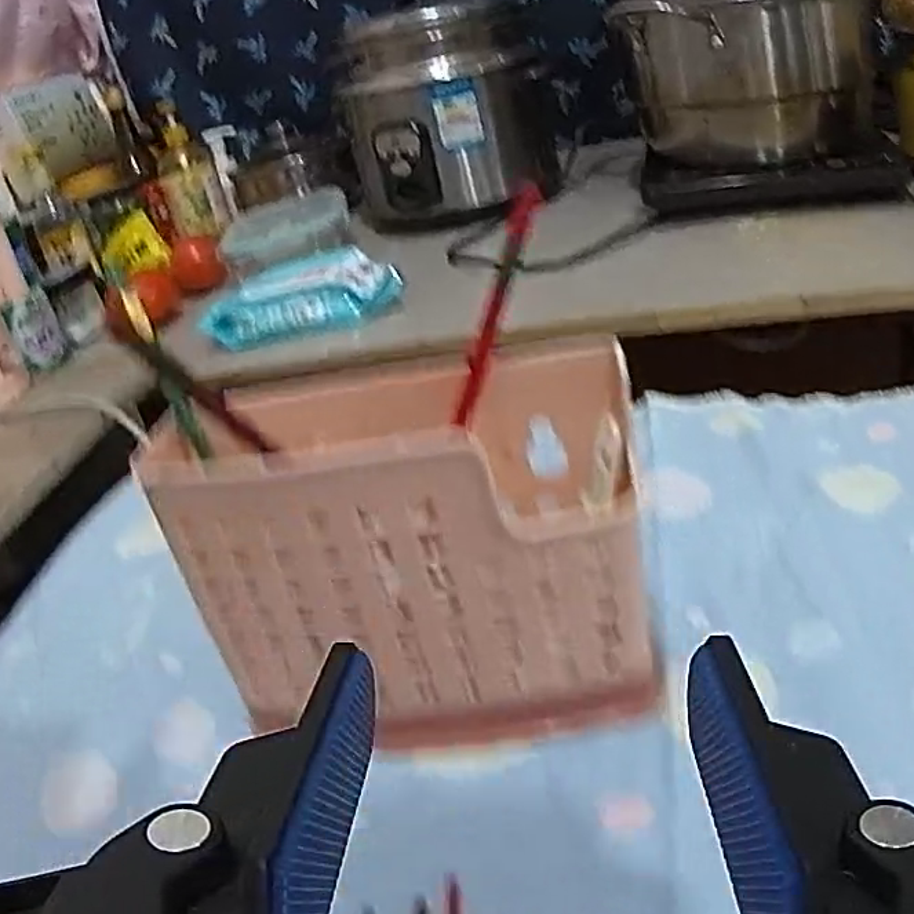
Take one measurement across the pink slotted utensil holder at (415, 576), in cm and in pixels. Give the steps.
True span ≈ 15.8 cm
Opposite edges: (373, 369), (427, 745)
Span in pixels = √((427 - 373)² + (745 - 369)²) = 380 px
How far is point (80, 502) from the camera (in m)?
0.627
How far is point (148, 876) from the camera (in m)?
0.066
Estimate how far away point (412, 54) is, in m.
0.865
